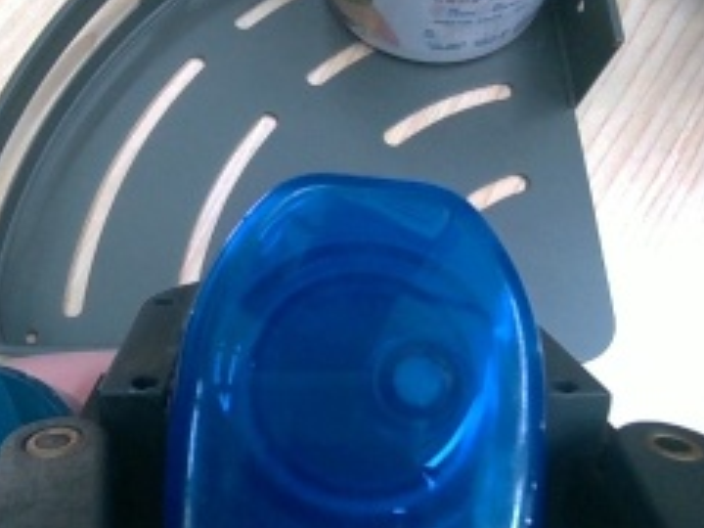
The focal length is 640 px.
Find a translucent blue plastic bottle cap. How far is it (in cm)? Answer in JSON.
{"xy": [356, 438], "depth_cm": 7.2}
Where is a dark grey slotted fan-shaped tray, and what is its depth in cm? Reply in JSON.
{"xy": [168, 107], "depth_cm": 25.4}
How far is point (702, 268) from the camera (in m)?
0.230
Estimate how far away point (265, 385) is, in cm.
7.5
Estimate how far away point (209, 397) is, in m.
0.075
